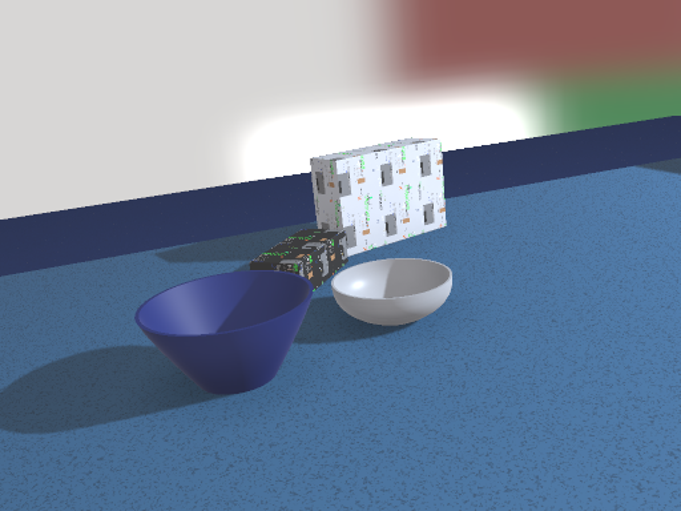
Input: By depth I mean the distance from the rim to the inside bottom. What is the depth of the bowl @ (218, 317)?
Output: 5cm.
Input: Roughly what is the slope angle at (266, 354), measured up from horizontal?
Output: 60°.
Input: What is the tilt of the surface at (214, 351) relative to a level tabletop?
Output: 62°.
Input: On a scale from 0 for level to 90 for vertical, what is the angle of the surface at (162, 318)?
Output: 62°.
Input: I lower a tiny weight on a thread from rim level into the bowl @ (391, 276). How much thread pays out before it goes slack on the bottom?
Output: 3cm.
